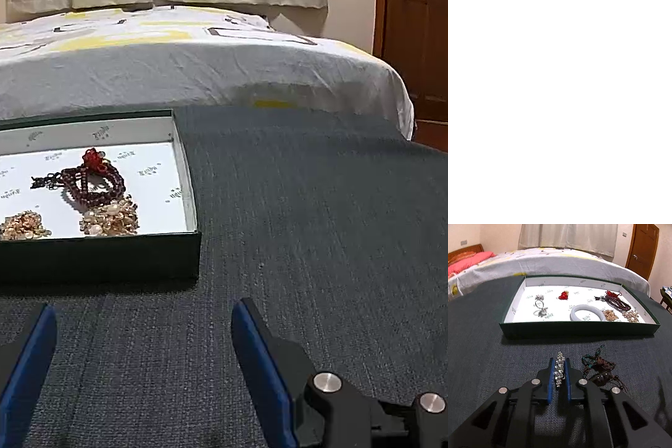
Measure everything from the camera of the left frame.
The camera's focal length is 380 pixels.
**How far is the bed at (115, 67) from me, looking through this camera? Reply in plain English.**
The camera is separated from the bed at (115, 67) by 549 mm.

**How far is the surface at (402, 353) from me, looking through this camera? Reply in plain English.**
The camera is separated from the surface at (402, 353) by 187 mm.

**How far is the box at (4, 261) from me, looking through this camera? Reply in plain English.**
The camera is separated from the box at (4, 261) by 195 mm.

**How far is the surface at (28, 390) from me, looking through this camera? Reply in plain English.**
The camera is separated from the surface at (28, 390) by 77 mm.

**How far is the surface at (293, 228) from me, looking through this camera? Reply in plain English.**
The camera is separated from the surface at (293, 228) by 275 mm.

